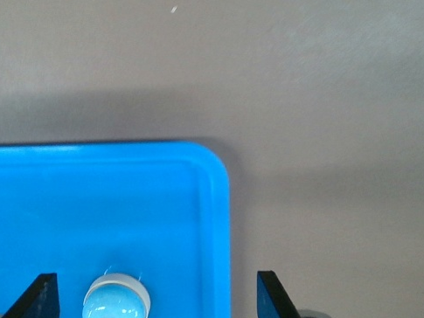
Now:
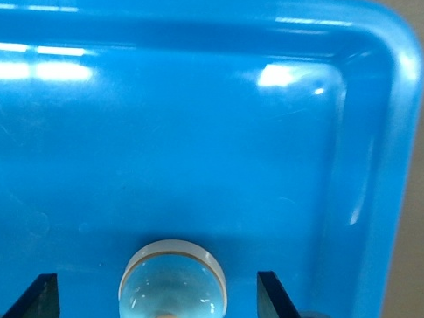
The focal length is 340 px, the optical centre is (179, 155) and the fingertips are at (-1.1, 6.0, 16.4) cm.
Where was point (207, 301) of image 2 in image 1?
[133, 311]
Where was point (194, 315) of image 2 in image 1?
out of view
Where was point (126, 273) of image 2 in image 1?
[87, 294]
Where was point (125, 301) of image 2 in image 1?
[85, 312]
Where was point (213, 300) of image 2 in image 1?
[137, 309]
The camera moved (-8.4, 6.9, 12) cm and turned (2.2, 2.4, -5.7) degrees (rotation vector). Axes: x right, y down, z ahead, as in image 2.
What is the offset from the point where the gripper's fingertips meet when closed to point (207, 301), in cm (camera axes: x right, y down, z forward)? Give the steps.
Same point in image 1: (133, 311)
Lens distortion: small
Corrected for the turn = (133, 311) rotated by (-2.2, -2.4, 5.7) degrees = (101, 322)
Shift in x = 101 - 207 = -106 px
Pixels from centre = 101 - 179 = -78 px
Depth = (focal length * move right - pixels from centre * move ahead) / shift = (340 * (-8.4) - (-78) * 12) / (-106) = (-2856 - (-936)) / (-106) = -1920 / (-106) = 18.1 cm
Right of the camera = (x - centre x) * depth / focal length = (207 - 179) * 18.1 / 340 = 1.5 cm
Down from the camera = (y - centre y) * depth / focal length = (301 - 155) * 18.1 / 340 = 7.8 cm
Offset = (right, down, depth) - fingertips = (1.5, 7.8, 18.1) - (-1.1, 6.0, 16.4) = (2.6, 1.8, 1.7) cm
Between the fingers? no
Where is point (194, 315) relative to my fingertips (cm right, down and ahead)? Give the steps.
Same point in image 1: out of view, so can't triangulate
Depth by eye ~ 17.2 cm
Right of the camera = (x - centre x) * depth / focal length = (194 - 179) * 17.2 / 340 = 0.8 cm
Down from the camera = (y - centre y) * depth / focal length = (315 - 155) * 17.2 / 340 = 8.1 cm
Offset = (right, down, depth) - fingertips = (0.8, 8.1, 17.2) - (-1.1, 6.0, 16.4) = (1.9, 2.1, 0.8) cm
Between the fingers? no
